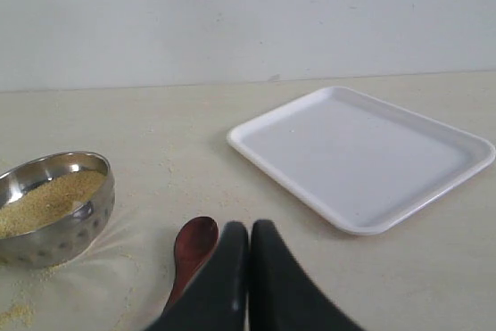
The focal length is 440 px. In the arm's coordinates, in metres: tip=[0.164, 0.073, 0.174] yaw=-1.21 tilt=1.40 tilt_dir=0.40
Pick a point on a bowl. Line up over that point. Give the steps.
Bowl: pixel (58, 242)
Going straight down, the gripper lands: below the picture
Error right in the picture ≈ -0.196 m
Error up in the picture ≈ 0.196 m
Picture right, in the arm's axes = (cos(yaw), sin(yaw)) = (cos(-1.21), sin(-1.21)) = (0.353, -0.936)
Picture up, in the arm's axes = (-sin(yaw), cos(yaw)) = (0.936, 0.353)
Move = error right · picture right + error up · picture up = -0.196 · (0.353, -0.936) + 0.196 · (0.936, 0.353) = (0.114, 0.253) m
Target = tip + move = (0.164, 0.073) + (0.114, 0.253) = (0.278, 0.326) m
Length of the move = √(0.114² + 0.253²) = 0.277 m
Lined up before the move (within 0.02 m)? 0.277 ≥ 0.02, so no
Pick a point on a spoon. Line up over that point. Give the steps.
Spoon: pixel (196, 238)
Going straight down, the gripper lands: below the picture
Error right in the picture ≈ -0.084 m
Error up in the picture ≈ 0.212 m
Picture right, in the arm's axes = (cos(yaw), sin(yaw)) = (cos(-1.21), sin(-1.21)) = (0.353, -0.936)
Picture up, in the arm's axes = (-sin(yaw), cos(yaw)) = (0.936, 0.353)
Move = error right · picture right + error up · picture up = -0.084 · (0.353, -0.936) + 0.212 · (0.936, 0.353) = (0.169, 0.153) m
Target = tip + move = (0.164, 0.073) + (0.169, 0.153) = (0.333, 0.226) m
Length of the move = √(0.169² + 0.153²) = 0.228 m
Lined up before the move (within 0.02 m)? 0.228 ≥ 0.02, so no
